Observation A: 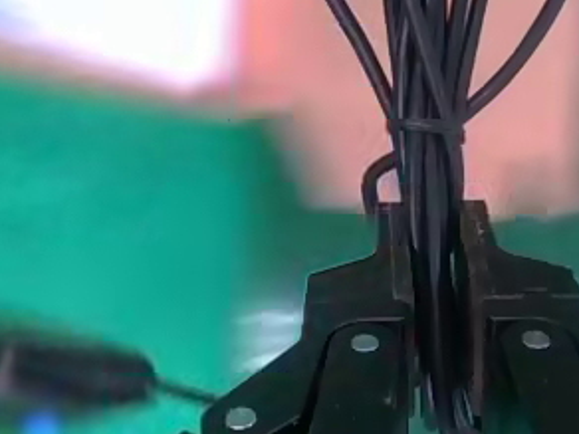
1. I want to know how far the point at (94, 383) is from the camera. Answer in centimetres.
Somewhere near 36.2 centimetres.
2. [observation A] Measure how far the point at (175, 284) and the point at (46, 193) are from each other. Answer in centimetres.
roughly 6.8 centimetres
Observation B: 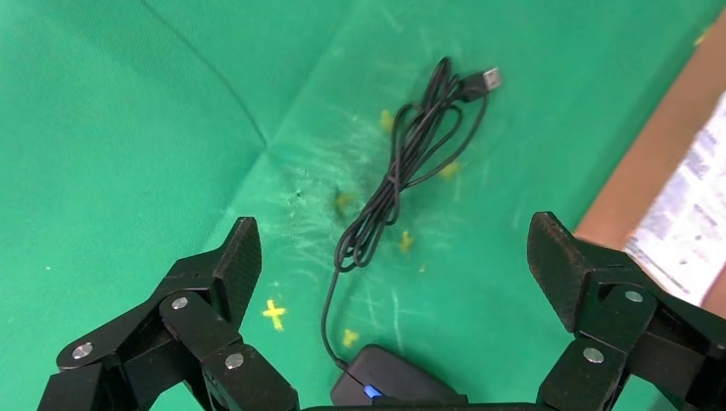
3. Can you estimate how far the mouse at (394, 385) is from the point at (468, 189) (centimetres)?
Roughly 14.1 centimetres in a straight line.
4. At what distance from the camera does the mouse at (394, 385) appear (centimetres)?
About 29.0 centimetres from the camera.
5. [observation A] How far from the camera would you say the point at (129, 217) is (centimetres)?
The depth is 36.8 centimetres.
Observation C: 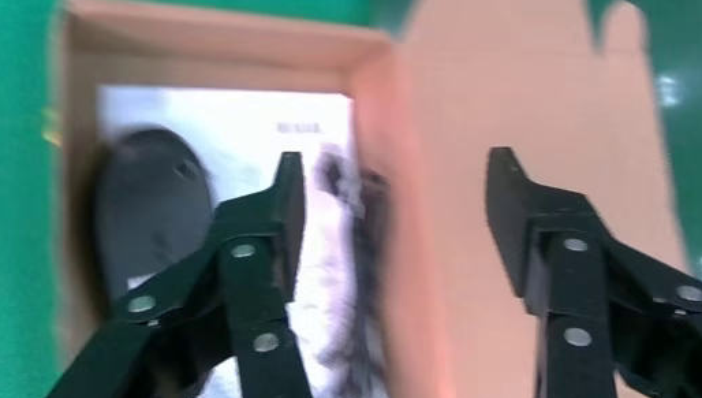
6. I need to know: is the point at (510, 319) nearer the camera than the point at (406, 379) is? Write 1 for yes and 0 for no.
0
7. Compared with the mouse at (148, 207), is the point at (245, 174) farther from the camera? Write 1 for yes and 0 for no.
1
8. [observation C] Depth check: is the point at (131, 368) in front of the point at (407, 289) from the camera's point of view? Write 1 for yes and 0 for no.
1
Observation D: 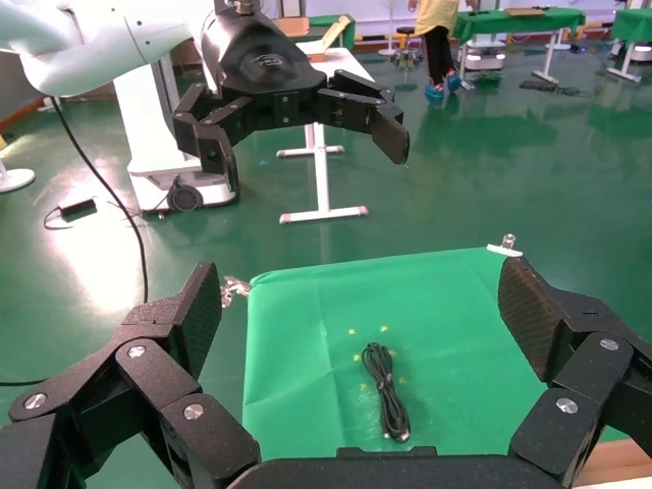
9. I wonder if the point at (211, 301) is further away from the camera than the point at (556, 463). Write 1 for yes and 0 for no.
1
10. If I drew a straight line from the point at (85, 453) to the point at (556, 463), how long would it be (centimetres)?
My estimate is 9.0 centimetres.
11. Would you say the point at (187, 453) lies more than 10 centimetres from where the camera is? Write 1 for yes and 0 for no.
0
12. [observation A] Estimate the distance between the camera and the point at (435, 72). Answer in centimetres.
Looks like 13.8 centimetres.
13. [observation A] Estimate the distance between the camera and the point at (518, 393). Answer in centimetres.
The camera is 10.1 centimetres from the point at (518, 393).
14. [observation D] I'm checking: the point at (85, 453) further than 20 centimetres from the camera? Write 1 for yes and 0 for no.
0
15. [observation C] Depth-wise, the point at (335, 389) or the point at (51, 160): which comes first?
That's the point at (51, 160).
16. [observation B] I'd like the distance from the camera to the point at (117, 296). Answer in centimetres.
23.2 centimetres from the camera.
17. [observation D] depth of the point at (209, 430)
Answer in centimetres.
Close to 7.7 centimetres.
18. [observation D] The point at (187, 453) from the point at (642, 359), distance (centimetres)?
Estimated: 9.8 centimetres.
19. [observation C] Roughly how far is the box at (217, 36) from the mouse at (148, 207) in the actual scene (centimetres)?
It's about 9.3 centimetres.
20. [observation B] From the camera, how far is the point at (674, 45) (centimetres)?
31.0 centimetres, roughly.
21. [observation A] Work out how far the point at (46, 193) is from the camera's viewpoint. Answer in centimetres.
34.8 centimetres from the camera.
